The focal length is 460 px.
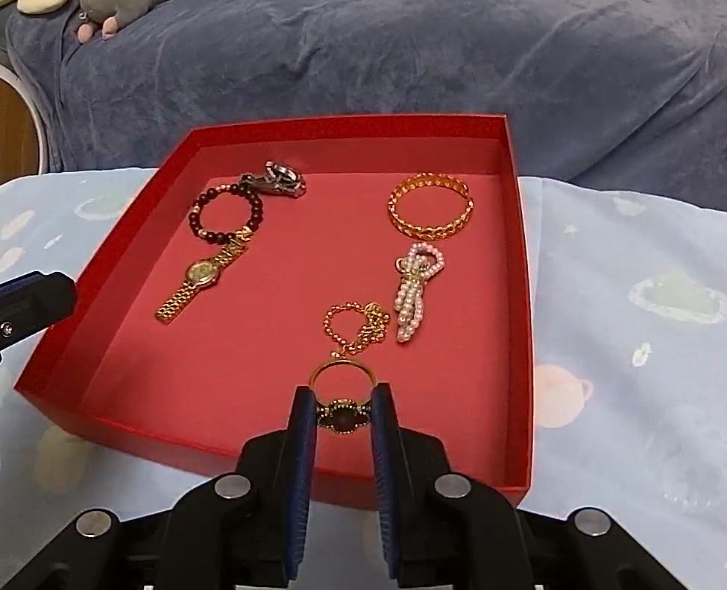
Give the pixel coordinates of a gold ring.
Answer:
(341, 408)

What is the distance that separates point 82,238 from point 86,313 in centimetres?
14.3

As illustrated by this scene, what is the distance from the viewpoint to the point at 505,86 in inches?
25.13

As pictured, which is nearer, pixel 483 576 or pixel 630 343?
pixel 483 576

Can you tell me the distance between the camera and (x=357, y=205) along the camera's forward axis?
0.311 m

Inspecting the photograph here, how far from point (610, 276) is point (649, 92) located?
53.7cm

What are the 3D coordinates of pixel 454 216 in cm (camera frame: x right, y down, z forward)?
(5.9, -5.0, 29.0)

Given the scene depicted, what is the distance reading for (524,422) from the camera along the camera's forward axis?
15.4 cm

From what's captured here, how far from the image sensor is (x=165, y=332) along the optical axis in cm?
25.9

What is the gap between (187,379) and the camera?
236 mm

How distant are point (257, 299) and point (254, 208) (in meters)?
0.080

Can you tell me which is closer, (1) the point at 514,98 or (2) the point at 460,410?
(2) the point at 460,410

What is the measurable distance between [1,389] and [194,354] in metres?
0.161

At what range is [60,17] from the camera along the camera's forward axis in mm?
824

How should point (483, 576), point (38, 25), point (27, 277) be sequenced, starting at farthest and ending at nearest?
point (38, 25) → point (27, 277) → point (483, 576)

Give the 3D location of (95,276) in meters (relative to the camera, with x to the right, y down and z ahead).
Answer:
(-0.159, -0.010, 0.241)

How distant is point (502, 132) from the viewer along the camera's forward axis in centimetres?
28.1

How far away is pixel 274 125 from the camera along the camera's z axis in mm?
315
